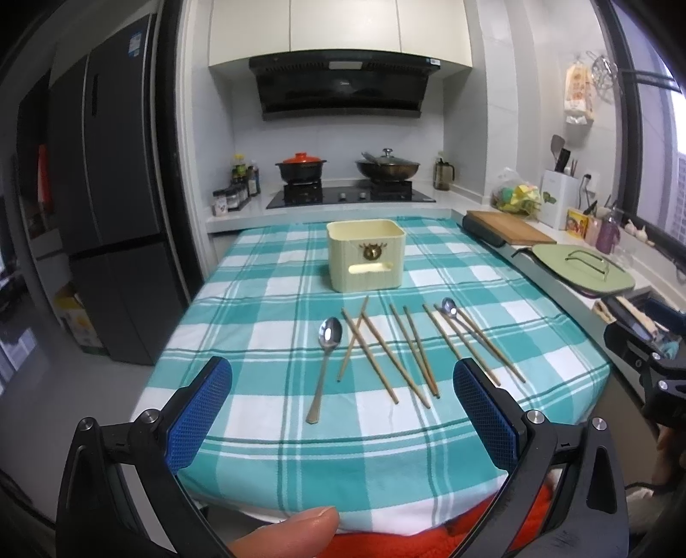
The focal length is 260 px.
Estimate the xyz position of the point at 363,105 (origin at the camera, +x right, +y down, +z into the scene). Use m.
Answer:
(0.124, -0.967, 1.196)

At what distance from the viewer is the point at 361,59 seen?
87.6cm

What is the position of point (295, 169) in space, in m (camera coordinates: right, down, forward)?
(-0.208, -0.529, 1.130)

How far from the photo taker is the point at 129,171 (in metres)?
0.755

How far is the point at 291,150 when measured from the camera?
137.5 cm

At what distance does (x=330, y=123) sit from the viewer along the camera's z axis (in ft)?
4.322

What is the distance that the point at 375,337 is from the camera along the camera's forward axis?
0.451 m

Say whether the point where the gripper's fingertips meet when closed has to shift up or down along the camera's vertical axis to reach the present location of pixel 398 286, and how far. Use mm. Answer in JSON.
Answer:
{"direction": "up", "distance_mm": 30}

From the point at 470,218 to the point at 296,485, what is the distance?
95.2cm

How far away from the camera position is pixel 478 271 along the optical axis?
0.651m

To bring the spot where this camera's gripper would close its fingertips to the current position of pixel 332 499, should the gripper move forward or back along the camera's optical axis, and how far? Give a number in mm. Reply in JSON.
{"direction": "forward", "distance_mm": 82}

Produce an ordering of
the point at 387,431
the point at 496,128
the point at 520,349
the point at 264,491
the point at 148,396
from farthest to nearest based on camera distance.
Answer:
the point at 496,128
the point at 520,349
the point at 148,396
the point at 387,431
the point at 264,491

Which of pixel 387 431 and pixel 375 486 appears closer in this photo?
pixel 375 486

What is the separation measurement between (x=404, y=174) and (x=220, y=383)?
1234 mm

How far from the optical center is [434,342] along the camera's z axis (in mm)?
430

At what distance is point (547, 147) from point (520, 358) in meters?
1.071

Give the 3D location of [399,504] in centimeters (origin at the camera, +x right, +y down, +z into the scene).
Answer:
(6.2, 23.2, 20.3)

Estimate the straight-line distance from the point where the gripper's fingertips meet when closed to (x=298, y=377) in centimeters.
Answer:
27.5

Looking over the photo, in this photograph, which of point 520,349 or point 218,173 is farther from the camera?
point 218,173

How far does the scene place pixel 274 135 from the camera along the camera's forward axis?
4.334 ft

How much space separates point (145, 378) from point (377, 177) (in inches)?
67.81

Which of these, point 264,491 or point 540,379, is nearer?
point 264,491

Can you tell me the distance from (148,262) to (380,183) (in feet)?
3.800

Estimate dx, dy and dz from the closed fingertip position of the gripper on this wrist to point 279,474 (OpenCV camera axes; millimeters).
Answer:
(-68, 179, 106)

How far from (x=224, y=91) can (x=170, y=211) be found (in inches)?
29.69

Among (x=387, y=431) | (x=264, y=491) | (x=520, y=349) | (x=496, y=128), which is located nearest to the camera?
(x=264, y=491)

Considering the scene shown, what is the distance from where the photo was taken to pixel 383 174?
3.758 ft
